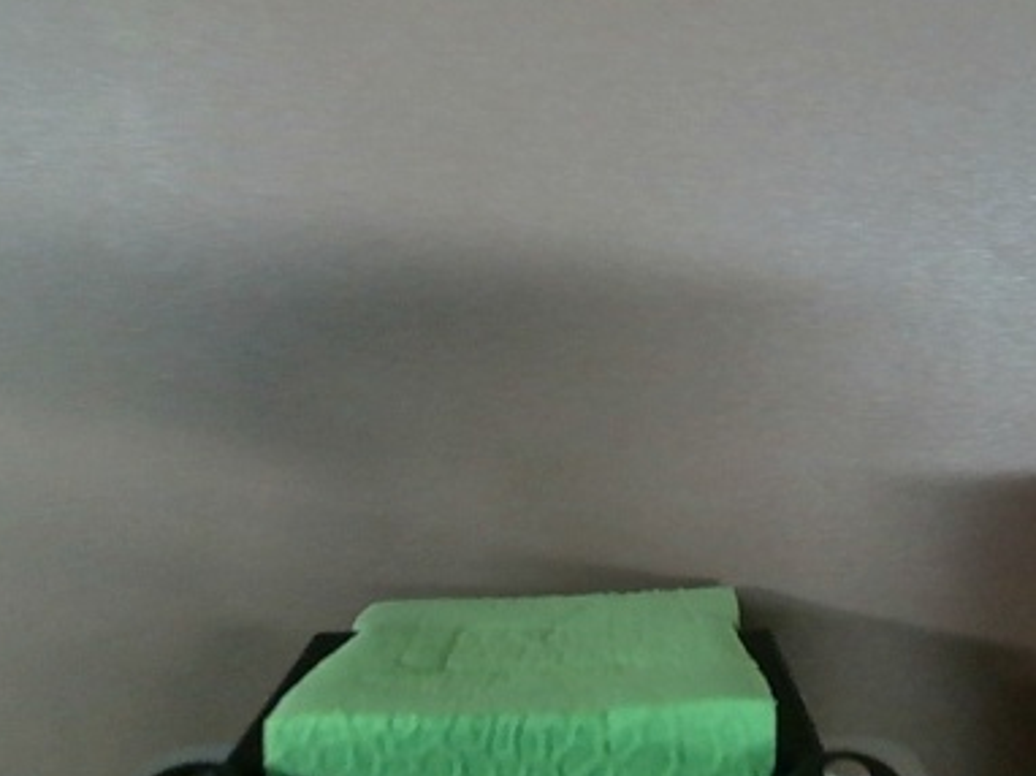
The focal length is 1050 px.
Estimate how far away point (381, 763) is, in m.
0.116
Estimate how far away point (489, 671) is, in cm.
13.1
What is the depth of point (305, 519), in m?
0.185
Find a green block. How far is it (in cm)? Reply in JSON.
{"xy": [513, 766], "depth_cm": 11.6}
